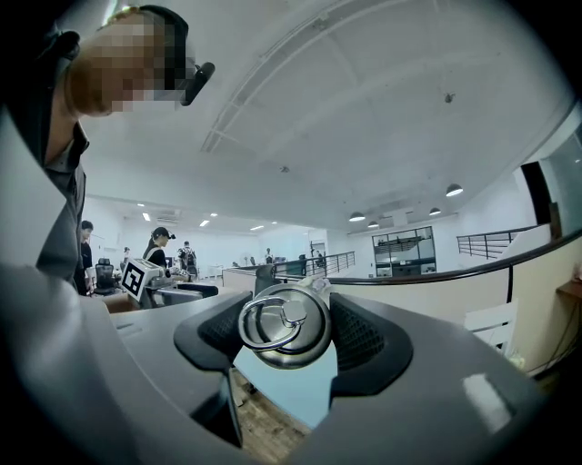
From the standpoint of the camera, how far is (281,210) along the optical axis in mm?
3785

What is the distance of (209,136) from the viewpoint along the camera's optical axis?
2033 mm

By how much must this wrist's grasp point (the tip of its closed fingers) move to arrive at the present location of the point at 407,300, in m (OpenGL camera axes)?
(0.747, -0.417, -0.548)

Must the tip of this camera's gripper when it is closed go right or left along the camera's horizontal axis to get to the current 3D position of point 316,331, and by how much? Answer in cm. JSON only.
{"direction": "right", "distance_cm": 2.4}

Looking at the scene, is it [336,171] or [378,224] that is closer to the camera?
[336,171]

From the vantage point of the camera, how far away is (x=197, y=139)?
6.607 ft

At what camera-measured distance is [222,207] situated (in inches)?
107.16

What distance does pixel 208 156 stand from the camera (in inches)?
97.21

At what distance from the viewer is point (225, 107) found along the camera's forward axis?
1.573m

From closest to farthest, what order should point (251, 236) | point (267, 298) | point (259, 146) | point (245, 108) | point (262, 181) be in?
point (267, 298), point (245, 108), point (259, 146), point (262, 181), point (251, 236)

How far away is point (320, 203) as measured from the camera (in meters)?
4.852

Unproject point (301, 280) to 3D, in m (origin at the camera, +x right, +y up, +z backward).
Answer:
(0.088, -0.498, -1.218)

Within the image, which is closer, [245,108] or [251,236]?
[245,108]

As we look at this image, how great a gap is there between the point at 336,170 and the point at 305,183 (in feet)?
3.431

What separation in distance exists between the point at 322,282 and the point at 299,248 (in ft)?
15.008

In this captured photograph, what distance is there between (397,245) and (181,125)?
8.707m

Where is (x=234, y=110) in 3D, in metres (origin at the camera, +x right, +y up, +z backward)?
(-0.906, 1.830, -1.657)

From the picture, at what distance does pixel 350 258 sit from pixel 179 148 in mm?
7333

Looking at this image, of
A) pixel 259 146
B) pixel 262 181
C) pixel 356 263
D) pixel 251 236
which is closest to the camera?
pixel 259 146

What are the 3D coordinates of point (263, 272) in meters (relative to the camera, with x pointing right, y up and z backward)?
(-0.310, -0.498, -1.411)

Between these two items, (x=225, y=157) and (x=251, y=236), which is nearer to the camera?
(x=225, y=157)

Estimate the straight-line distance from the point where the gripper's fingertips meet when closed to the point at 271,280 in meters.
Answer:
1.352

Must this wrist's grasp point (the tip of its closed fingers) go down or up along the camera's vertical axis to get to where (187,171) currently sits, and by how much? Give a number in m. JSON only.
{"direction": "up", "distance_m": 1.145}

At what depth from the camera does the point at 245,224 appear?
5317mm

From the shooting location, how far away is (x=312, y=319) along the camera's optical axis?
0.086 m

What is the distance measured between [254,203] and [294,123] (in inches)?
77.96

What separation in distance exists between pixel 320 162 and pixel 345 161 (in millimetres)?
677
